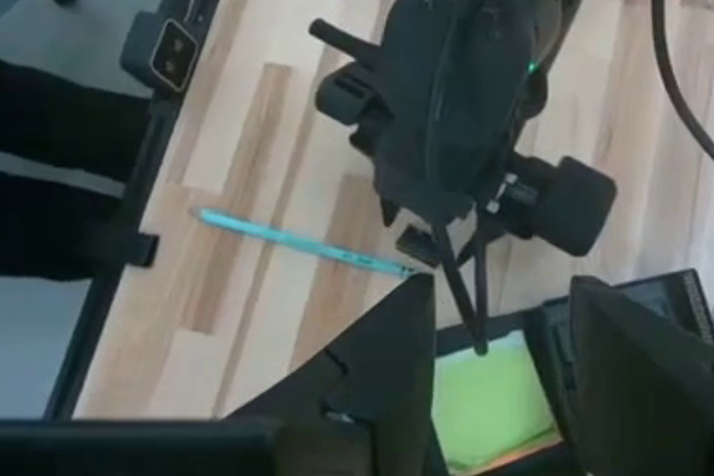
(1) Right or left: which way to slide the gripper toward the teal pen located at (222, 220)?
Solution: Left.
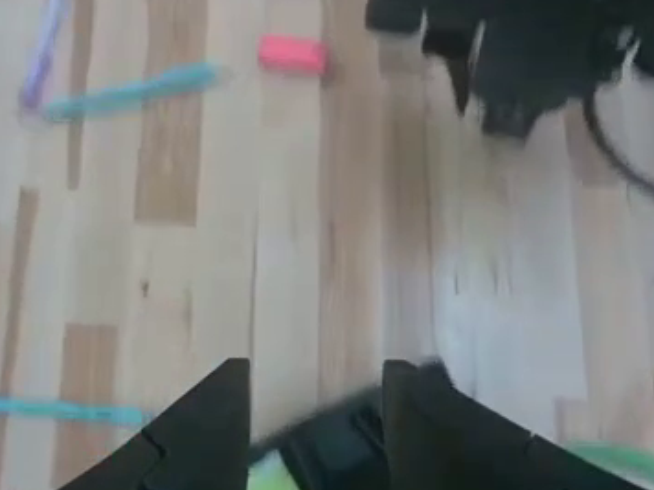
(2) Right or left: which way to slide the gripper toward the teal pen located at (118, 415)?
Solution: Left.
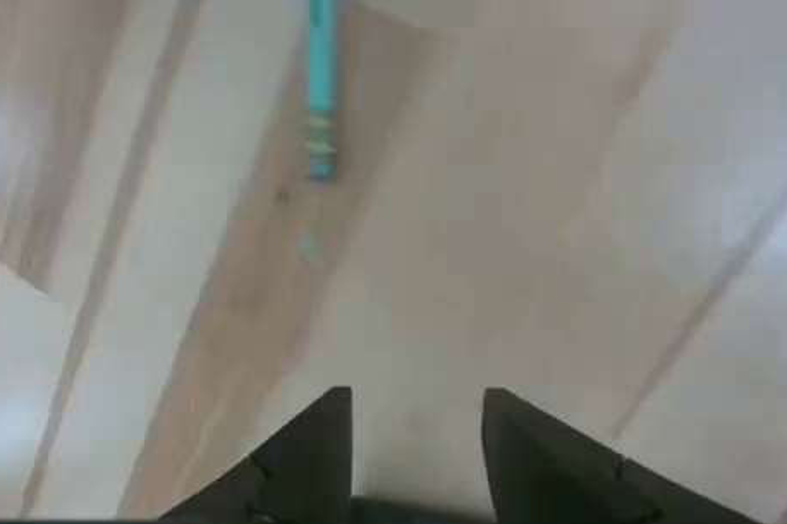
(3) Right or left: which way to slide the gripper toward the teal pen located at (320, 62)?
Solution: Left.
